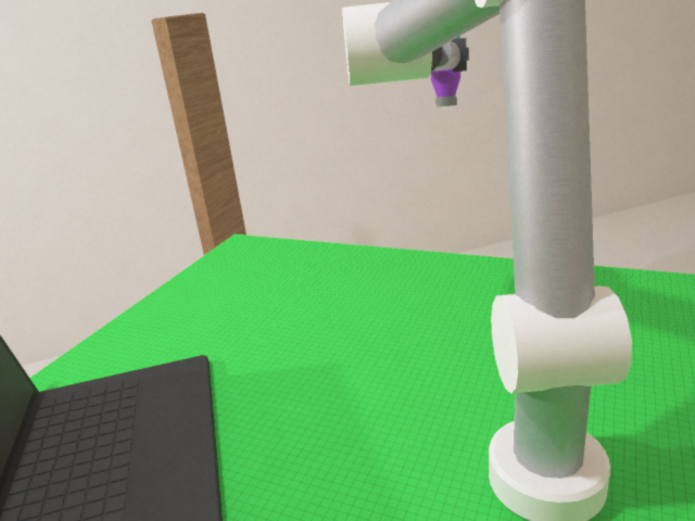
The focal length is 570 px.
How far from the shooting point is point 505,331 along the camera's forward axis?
1.451ft

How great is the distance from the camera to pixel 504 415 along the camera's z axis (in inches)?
23.62

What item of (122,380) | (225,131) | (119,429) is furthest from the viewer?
(225,131)

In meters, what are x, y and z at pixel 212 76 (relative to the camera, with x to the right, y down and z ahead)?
(-0.324, -0.441, 1.375)

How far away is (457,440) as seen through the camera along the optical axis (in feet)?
1.88

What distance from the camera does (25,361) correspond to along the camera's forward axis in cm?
246.8

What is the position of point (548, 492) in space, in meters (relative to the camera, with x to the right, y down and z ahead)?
(0.163, 0.187, 0.464)

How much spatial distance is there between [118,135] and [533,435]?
217.6cm

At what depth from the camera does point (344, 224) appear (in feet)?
9.04

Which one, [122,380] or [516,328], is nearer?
[516,328]

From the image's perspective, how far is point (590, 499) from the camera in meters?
0.46

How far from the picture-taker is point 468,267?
0.91m

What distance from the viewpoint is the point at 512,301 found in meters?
0.44

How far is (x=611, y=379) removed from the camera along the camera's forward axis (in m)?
0.43

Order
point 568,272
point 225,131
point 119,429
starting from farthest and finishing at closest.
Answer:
point 225,131 → point 119,429 → point 568,272

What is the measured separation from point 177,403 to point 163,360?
11.8cm

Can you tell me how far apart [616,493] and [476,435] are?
0.13 metres

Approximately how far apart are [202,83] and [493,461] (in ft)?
3.71

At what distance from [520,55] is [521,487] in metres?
0.34

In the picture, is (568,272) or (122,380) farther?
(122,380)

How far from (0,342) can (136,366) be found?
159mm

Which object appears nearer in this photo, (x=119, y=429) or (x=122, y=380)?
(x=119, y=429)

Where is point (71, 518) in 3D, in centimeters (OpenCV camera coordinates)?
(-24.8, 23.2, 51.5)
